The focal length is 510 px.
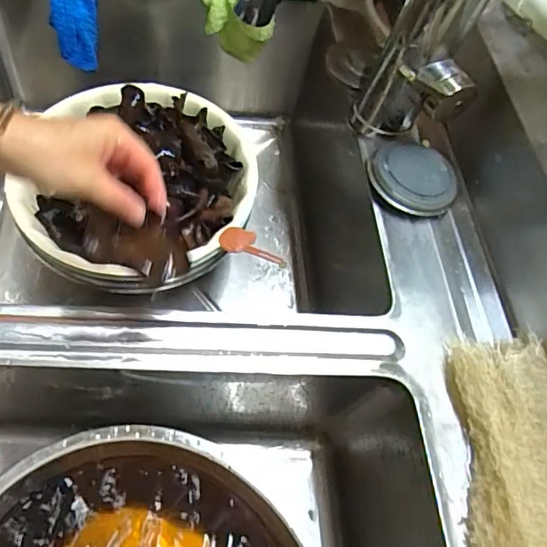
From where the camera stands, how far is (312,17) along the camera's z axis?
0.661m

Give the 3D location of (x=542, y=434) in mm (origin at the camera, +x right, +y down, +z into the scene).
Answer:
(174, 105, 385)

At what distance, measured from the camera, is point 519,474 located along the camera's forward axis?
37.2cm

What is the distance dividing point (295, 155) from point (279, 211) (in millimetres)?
113

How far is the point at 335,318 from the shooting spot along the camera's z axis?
17.26 inches

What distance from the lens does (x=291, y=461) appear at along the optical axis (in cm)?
58.8

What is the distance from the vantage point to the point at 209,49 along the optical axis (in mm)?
717

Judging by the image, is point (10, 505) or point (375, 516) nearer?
point (10, 505)

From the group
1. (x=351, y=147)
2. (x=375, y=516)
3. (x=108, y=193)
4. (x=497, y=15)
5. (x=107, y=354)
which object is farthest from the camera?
(x=351, y=147)

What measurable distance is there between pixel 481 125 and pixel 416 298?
7.86 inches

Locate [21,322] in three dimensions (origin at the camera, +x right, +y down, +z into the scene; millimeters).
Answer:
(-197, 39, 378)

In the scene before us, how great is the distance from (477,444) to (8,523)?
1.264 ft

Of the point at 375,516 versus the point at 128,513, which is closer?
the point at 128,513

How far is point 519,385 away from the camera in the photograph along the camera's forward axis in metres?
0.398

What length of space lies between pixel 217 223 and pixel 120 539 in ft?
1.062

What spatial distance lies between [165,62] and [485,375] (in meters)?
0.610

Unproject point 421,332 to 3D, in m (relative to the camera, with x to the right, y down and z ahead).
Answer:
(0.116, 0.045, 0.443)

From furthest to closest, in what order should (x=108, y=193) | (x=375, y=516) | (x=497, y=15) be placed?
(x=375, y=516) → (x=497, y=15) → (x=108, y=193)

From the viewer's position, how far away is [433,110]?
0.472 m

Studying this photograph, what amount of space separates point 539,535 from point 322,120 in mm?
616

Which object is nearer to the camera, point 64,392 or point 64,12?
point 64,392

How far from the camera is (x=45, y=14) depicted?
2.039ft

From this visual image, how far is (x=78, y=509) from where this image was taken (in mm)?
450
